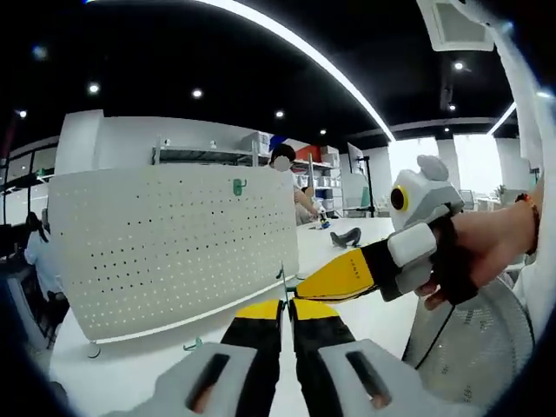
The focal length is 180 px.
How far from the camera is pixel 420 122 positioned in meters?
3.276

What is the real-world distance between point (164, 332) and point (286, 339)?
0.930ft

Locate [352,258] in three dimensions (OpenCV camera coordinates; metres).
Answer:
(0.043, 0.028, 0.106)

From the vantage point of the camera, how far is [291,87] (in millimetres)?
2634

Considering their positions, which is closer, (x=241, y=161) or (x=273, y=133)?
(x=241, y=161)

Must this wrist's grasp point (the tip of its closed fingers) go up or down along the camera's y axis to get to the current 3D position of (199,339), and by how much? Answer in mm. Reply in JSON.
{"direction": "down", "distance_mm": 206}

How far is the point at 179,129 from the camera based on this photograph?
2448 mm

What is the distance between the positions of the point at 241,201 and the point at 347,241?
68.3 cm

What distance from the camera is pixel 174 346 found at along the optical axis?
253 millimetres

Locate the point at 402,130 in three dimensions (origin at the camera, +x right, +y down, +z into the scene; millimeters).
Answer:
(3428, -2335, 4038)

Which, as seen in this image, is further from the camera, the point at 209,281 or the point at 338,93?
the point at 338,93

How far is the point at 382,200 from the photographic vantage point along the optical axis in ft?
11.043

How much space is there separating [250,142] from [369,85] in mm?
2444

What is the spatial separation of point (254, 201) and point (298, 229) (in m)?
1.118

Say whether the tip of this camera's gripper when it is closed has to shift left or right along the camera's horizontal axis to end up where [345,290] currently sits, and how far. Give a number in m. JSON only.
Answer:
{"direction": "right", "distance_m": 0.040}

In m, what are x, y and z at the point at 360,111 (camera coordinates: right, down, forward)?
(1.819, -2.341, 3.518)

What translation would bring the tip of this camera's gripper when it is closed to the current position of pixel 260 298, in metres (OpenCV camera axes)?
(-0.061, 0.194, 0.357)

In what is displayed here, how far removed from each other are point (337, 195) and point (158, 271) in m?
4.887

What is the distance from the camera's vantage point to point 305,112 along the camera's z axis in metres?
3.592

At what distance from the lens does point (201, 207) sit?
400 millimetres

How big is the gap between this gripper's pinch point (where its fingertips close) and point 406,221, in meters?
0.136

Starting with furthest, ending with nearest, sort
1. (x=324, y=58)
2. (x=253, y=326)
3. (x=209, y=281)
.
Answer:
(x=324, y=58)
(x=209, y=281)
(x=253, y=326)

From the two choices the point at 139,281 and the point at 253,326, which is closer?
the point at 253,326

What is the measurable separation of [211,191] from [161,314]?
326mm

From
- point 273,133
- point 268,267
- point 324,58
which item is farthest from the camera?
point 273,133

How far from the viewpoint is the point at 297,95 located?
292.9 cm

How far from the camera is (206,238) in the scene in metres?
0.408
